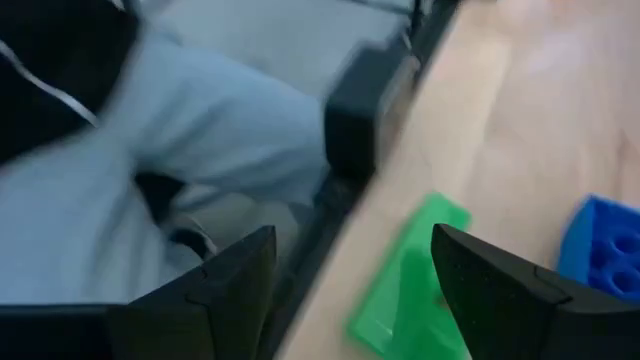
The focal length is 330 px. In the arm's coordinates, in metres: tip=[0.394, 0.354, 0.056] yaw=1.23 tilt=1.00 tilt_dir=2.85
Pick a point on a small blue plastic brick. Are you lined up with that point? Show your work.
Small blue plastic brick: pixel (600, 249)
Going straight down, the gripper lands at: (354, 280)
Offset right in the picture ≈ 0.095 m
Offset up in the picture ≈ 0.002 m
Picture right, in the arm's axes = (cos(yaw), sin(yaw)) = (cos(1.23), sin(1.23)) = (0.334, 0.942)
Picture up, in the arm's axes = (-sin(yaw), cos(yaw)) = (-0.942, 0.334)
Move = offset right · picture right + offset up · picture up = 0.095 · (0.334, 0.942) + 0.002 · (-0.942, 0.334) = (0.030, 0.090) m
New position = tip + move = (0.394, 0.354) + (0.030, 0.090) = (0.424, 0.444) m
Length of the move = √(0.030² + 0.090²) = 0.095 m
Lined up (within 0.02 m)? 0.095 ≥ 0.02, so no
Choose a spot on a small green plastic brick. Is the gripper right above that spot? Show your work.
Small green plastic brick: pixel (410, 285)
Going straight down, the gripper lands at: (354, 280)
Offset right in the picture ≈ 0.018 m
Offset up in the picture ≈ -0.013 m
Picture right, in the arm's axes = (cos(yaw), sin(yaw)) = (cos(1.23), sin(1.23)) = (0.334, 0.942)
Picture up, in the arm's axes = (-sin(yaw), cos(yaw)) = (-0.942, 0.334)
Move = offset right · picture right + offset up · picture up = 0.018 · (0.334, 0.942) + (-0.013) · (-0.942, 0.334) = (0.018, 0.013) m
New position = tip + move = (0.394, 0.354) + (0.018, 0.013) = (0.412, 0.367) m
Length of the move = √(0.018² + 0.013²) = 0.022 m
Lined up (within 0.02 m)? 0.022 ≥ 0.02, so no
